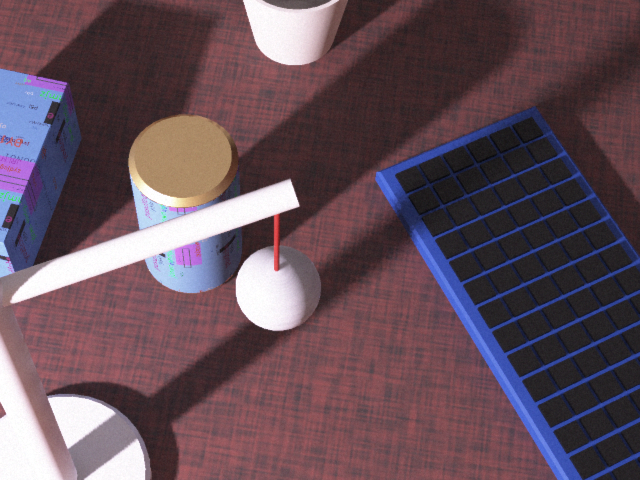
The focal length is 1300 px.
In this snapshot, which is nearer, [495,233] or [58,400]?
[58,400]

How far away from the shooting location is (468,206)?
2.921ft

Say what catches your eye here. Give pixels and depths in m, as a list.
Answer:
- ball (278, 289): 0.632 m

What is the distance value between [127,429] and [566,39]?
0.444 meters

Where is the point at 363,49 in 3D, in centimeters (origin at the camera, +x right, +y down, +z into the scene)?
(3.3, -14.2, 97.3)

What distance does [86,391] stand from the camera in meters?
0.834

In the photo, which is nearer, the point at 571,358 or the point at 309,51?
the point at 571,358

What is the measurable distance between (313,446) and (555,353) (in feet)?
0.549

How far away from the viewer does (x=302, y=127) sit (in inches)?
36.89

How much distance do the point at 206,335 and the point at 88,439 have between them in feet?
0.344

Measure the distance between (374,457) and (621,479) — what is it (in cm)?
15.3

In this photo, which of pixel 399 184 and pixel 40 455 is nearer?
pixel 40 455

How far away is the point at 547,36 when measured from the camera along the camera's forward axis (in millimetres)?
984

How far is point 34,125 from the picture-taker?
848 millimetres

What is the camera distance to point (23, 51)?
96.1cm

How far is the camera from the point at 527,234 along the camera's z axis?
34.69 inches

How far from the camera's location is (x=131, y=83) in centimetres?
95.1

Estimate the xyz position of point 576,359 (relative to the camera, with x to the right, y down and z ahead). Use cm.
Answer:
(16.5, 7.7, 83.8)
